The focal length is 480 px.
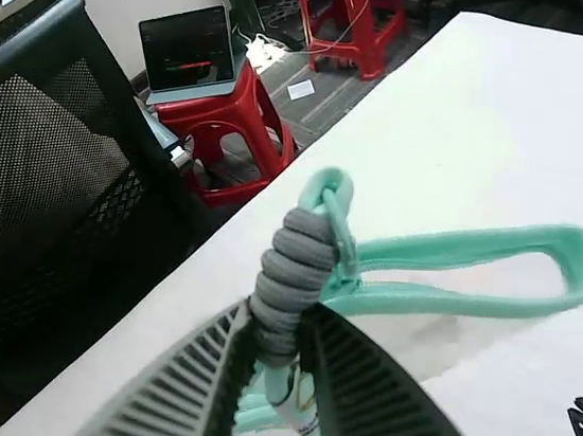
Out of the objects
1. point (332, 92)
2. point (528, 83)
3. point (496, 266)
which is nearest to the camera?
point (496, 266)

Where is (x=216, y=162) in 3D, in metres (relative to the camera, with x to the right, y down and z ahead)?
(-0.291, -0.217, 1.867)

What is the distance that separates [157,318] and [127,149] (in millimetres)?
352

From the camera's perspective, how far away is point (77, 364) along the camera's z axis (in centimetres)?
47.4

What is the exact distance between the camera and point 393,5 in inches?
77.05

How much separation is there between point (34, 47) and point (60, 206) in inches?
9.40

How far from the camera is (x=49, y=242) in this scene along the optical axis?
0.734 metres

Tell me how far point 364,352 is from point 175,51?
1447mm

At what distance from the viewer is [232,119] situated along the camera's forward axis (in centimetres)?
140.6

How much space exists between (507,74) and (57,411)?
616 millimetres

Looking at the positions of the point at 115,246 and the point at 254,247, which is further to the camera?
the point at 115,246

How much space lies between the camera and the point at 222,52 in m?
1.382

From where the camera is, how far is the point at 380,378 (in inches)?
3.94

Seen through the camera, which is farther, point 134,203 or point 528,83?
point 134,203

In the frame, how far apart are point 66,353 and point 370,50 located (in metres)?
1.544

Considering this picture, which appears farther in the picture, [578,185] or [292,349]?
[578,185]

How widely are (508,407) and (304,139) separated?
1.543 m

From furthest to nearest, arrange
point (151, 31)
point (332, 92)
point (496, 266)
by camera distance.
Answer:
1. point (332, 92)
2. point (151, 31)
3. point (496, 266)

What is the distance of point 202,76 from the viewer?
1441mm

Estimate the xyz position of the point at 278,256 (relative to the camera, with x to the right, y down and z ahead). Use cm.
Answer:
(-0.4, 1.0, 12.6)

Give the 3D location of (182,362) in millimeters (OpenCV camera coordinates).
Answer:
(-24, 32, 105)

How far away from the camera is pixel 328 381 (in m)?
0.101

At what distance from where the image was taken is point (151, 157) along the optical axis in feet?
2.546
